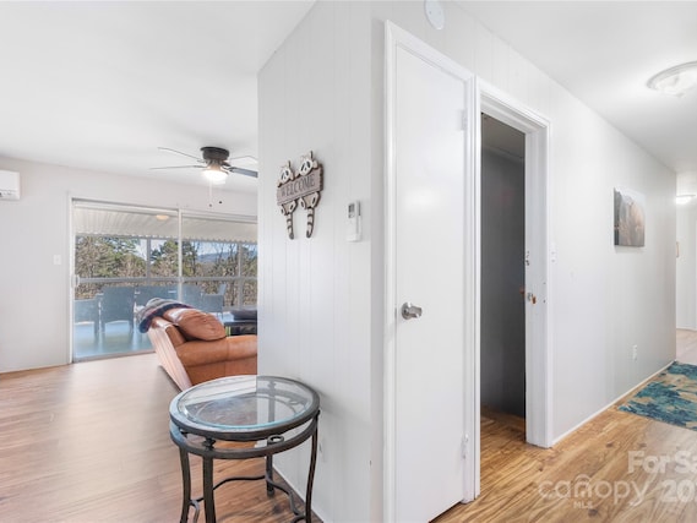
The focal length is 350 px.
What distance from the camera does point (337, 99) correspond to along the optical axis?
1507 millimetres

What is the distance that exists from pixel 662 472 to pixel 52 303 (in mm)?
5974

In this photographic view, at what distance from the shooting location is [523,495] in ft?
5.64

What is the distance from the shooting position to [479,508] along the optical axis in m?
1.63

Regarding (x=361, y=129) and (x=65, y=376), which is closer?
(x=361, y=129)

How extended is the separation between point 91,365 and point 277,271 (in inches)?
151

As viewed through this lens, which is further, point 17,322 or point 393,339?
point 17,322

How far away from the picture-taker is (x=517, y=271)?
2746mm

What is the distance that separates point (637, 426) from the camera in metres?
2.43

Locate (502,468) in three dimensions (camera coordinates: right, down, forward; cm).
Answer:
(88, 118, 195)

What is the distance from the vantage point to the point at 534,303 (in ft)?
7.06

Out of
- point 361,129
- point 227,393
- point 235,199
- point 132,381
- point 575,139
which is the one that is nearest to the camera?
point 361,129

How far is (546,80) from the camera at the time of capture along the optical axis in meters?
2.17

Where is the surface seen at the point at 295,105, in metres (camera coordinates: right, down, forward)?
(-0.27, -0.80, 1.82)

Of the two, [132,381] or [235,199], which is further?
[235,199]

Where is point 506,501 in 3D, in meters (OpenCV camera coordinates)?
(0.77, 1.17, 1.68)

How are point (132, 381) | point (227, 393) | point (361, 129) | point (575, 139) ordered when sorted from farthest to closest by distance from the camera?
point (132, 381) → point (575, 139) → point (227, 393) → point (361, 129)

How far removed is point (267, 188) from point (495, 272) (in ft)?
6.39

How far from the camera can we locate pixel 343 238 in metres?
1.48

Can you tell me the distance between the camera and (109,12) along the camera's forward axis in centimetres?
177

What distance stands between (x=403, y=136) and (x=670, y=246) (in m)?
4.31

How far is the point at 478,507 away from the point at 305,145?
193cm

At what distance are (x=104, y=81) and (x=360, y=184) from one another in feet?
7.11
